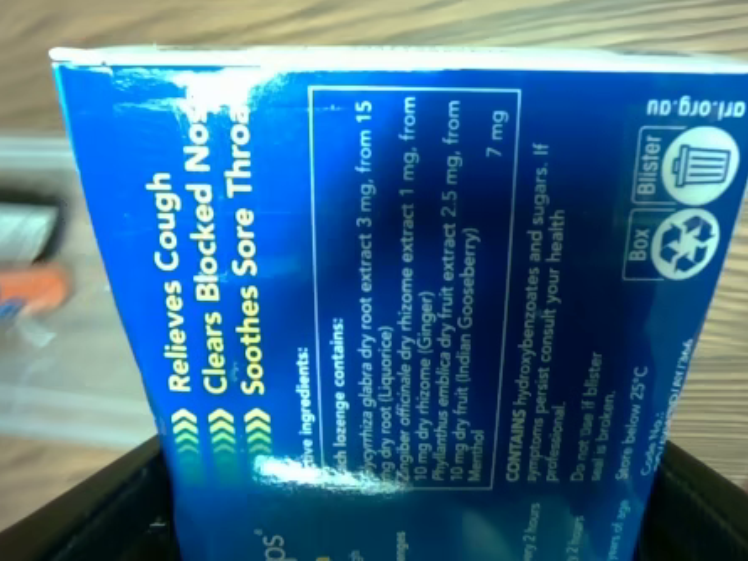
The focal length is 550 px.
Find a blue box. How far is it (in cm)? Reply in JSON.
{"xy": [414, 227], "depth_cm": 6.4}
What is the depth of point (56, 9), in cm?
34.5
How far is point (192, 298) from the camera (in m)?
0.067
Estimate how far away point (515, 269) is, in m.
0.066
